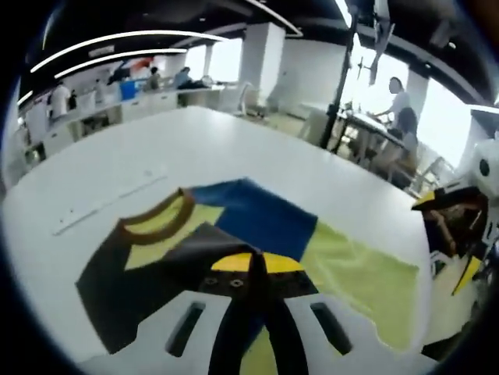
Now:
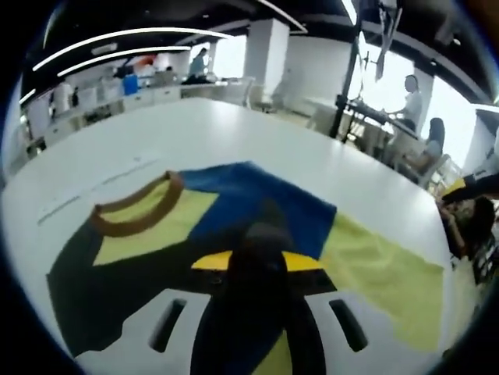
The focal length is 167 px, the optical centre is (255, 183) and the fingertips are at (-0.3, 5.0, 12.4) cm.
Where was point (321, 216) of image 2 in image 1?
[305, 225]
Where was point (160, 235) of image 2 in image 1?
[178, 243]
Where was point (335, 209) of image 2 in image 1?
[316, 219]
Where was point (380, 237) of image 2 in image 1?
[356, 241]
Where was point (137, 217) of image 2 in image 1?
[158, 228]
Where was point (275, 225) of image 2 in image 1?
[268, 235]
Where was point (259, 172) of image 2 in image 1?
[257, 189]
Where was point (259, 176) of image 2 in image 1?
[257, 192]
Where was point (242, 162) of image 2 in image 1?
[242, 179]
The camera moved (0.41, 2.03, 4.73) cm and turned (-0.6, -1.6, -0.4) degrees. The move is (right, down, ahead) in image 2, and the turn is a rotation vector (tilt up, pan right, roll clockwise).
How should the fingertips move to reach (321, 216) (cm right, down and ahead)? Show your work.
Same point in image 1: (305, 225)
Lens distortion: small
Without the rotation = (305, 225) rotated by (0.6, 1.6, 0.4) degrees = (310, 224)
Parallax in x = 310 - 321 = -11 px
Pixels from centre = 310 - 255 = 55 px
Depth = (focal length * move right - pixels from centre * move ahead) / parallax = (167 * 0.41 - 55 * 4.73) / (-11) = (68.47 - 260.15) / (-11) = -191.68 / (-11) = 17.4 cm
Right of the camera ≈ 7.4 cm
Down from the camera ≈ 3.7 cm
Offset = (right, down, depth) - fingertips = (7.4, 3.7, 17.4) - (-0.3, 5.0, 12.4) = (7.7, -1.3, 5.0) cm
Between the fingers? no
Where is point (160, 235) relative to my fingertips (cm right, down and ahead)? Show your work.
Same point in image 1: (178, 243)
Lens distortion: too large to triangulate
Estimated depth ≈ 13.5 cm
Right of the camera ≈ -9.2 cm
Down from the camera ≈ 5.0 cm
Offset = (right, down, depth) - fingertips = (-9.2, 5.0, 13.5) - (-0.3, 5.0, 12.4) = (-8.9, 0.0, 1.1) cm
Between the fingers? no
